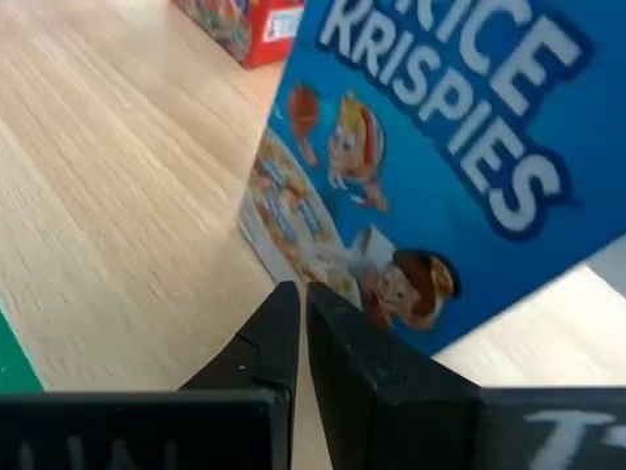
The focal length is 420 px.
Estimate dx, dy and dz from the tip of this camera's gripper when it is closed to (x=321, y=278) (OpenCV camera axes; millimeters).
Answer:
(2, -7, 8)

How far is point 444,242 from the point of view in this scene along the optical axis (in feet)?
0.276

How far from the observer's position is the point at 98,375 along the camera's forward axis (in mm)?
104

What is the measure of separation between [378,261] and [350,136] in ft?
0.095

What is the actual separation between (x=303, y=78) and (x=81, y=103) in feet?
0.354

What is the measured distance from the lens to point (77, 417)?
3.3 centimetres

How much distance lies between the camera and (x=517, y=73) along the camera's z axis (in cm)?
6.6

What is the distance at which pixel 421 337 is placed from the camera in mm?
96

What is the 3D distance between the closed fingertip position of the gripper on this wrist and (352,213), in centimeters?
2.7

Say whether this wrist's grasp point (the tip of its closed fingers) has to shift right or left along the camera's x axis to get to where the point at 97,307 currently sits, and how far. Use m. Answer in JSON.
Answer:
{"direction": "left", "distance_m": 0.061}

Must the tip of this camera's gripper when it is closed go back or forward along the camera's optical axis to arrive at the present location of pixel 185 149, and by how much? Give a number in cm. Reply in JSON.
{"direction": "forward", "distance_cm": 5.2}

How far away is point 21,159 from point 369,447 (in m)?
0.141

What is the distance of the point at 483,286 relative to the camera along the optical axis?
0.081 m

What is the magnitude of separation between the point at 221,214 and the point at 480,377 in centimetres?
10.2

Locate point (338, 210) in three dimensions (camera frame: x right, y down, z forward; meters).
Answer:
(0.006, -0.006, 0.104)

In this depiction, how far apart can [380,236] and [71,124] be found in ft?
0.412

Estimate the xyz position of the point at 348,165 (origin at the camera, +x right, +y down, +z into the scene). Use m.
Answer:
(0.008, -0.016, 0.097)

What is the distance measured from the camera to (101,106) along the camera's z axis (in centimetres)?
16.1

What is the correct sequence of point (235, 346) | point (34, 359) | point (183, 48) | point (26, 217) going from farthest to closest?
point (183, 48) → point (26, 217) → point (34, 359) → point (235, 346)

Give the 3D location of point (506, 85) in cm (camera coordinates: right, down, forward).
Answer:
(2.9, -2.3, 6.8)

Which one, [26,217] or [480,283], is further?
[26,217]

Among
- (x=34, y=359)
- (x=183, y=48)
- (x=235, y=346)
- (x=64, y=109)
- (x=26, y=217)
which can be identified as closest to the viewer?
(x=235, y=346)

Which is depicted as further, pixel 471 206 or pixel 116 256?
pixel 116 256

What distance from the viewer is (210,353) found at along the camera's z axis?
118mm

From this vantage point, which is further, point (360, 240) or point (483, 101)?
point (360, 240)

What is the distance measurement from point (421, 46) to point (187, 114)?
0.122 metres

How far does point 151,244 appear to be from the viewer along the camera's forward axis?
132mm
